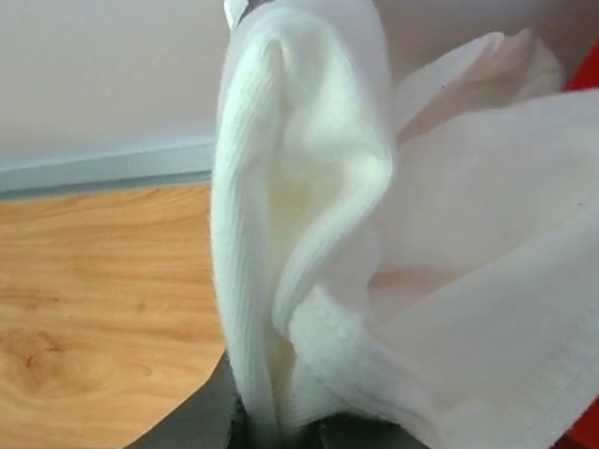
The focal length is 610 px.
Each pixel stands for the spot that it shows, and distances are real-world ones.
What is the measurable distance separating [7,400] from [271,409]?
0.538m

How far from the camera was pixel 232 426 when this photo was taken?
8.5 cm

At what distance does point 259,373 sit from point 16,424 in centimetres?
52.8

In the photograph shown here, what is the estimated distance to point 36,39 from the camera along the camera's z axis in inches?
12.36

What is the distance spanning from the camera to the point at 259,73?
104 millimetres

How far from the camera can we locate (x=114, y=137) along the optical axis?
1.552 feet

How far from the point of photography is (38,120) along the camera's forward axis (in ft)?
1.451

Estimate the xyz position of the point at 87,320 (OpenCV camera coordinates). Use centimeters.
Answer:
(-18.2, 8.3, 50.9)

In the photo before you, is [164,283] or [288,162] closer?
[288,162]

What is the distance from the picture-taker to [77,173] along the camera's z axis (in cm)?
54.3

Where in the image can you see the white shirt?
[448, 269]

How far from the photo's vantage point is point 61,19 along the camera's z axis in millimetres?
292

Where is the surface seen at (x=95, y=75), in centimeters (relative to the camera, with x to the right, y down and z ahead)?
(-12.0, -8.7, 35.6)

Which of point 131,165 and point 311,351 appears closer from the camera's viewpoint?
point 311,351

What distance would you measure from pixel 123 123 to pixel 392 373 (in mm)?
385

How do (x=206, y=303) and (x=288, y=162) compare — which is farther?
(x=206, y=303)

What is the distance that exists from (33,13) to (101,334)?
0.289 meters

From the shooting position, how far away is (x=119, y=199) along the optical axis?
51.5cm
